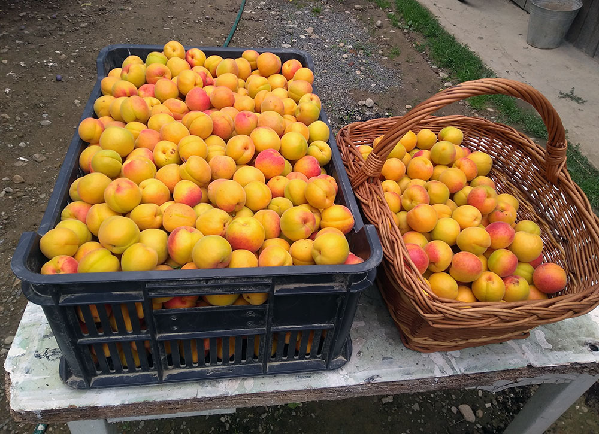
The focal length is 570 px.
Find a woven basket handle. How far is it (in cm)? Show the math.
Location: (466, 93)
Endpoints: (371, 152), (556, 112)
Apparent size = sqrt((556 - 371)**2 + (152 - 112)**2) = 189 px
True size ~ 25.7 cm
Distance = focal length * true size / apparent size = 570 * 25.7 / 189 = 77.5 cm
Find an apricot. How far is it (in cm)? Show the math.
Location: (99, 262)
Endpoints: (77, 265), (118, 260)
Apparent size = sqrt((118 - 77)**2 + (265 - 260)**2) = 41 px
True size ~ 4.7 cm
Distance = focal length * true size / apparent size = 570 * 4.7 / 41 = 65.3 cm
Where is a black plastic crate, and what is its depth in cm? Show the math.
Location: (185, 332)
Endpoints: (23, 290), (356, 302)
Apparent size = sqrt((356 - 23)**2 + (302 - 290)**2) = 333 px
True size ~ 39.1 cm
Distance = focal length * true size / apparent size = 570 * 39.1 / 333 = 66.9 cm
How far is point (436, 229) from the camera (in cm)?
84.2
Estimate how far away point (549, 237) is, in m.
0.92
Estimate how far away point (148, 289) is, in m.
0.61
